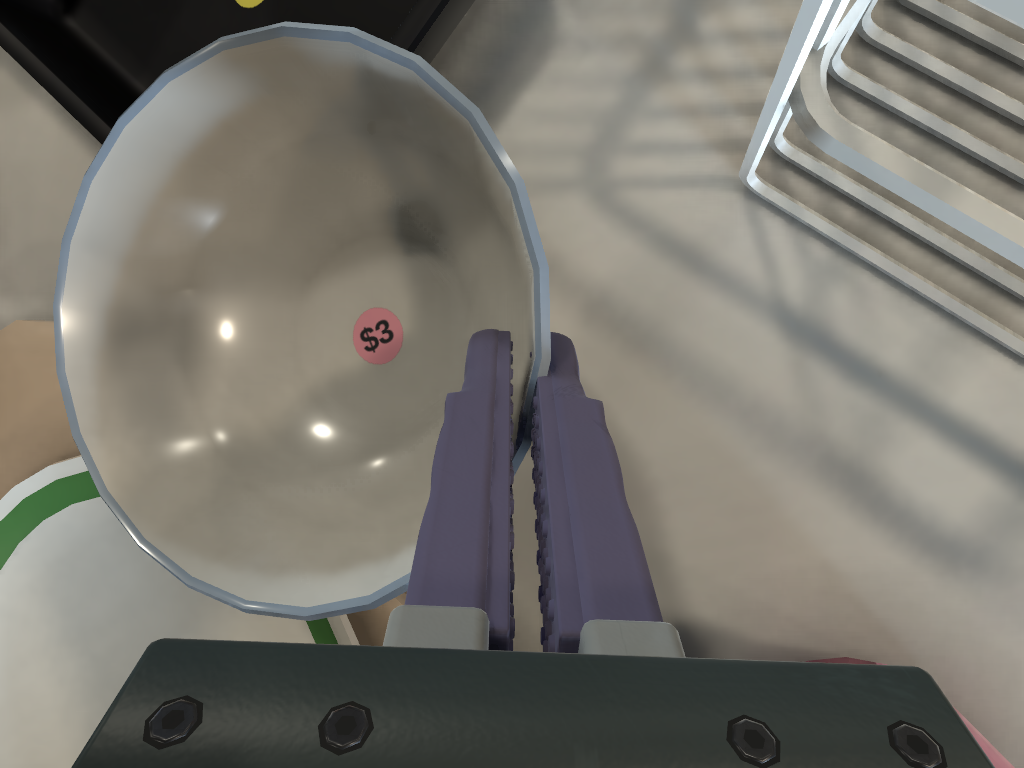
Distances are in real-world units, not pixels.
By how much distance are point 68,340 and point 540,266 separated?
0.516ft

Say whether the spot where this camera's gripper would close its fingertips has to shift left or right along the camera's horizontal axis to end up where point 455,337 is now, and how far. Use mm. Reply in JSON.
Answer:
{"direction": "left", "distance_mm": 23}

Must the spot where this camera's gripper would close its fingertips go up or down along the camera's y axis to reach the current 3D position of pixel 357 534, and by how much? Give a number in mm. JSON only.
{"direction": "down", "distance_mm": 57}

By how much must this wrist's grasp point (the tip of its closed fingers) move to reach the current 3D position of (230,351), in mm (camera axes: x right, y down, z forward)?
(-109, -5, 56)

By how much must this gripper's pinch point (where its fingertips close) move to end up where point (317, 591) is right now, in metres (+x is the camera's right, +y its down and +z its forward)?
(-0.058, 0.067, 0.002)

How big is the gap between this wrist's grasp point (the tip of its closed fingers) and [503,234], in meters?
0.040

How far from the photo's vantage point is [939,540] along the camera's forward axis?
22.6 cm

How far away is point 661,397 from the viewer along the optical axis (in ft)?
0.822

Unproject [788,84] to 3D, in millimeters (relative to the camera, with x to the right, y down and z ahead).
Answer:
(71, -76, 151)

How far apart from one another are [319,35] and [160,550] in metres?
0.154

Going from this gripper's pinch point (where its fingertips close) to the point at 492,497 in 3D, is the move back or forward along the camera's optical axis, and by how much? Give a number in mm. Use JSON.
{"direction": "back", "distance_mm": 69}

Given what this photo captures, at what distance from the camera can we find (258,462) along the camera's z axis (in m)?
0.216

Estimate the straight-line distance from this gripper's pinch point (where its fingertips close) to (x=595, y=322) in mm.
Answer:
97

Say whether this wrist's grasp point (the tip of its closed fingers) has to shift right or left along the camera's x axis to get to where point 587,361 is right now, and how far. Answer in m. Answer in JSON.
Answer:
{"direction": "right", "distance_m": 0.031}

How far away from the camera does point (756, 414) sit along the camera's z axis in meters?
0.241

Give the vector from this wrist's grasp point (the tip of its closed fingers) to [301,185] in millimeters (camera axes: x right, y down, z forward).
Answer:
(-77, -63, 42)

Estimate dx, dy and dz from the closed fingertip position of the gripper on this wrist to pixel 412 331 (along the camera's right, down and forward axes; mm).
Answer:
(-39, -12, 51)

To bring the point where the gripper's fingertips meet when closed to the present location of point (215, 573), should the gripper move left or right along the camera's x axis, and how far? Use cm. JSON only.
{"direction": "left", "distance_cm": 9.1}

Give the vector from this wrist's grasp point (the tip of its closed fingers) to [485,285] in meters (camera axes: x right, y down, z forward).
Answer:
(-0.011, -0.026, 0.030)

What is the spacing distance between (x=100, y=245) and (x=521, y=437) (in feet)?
0.509
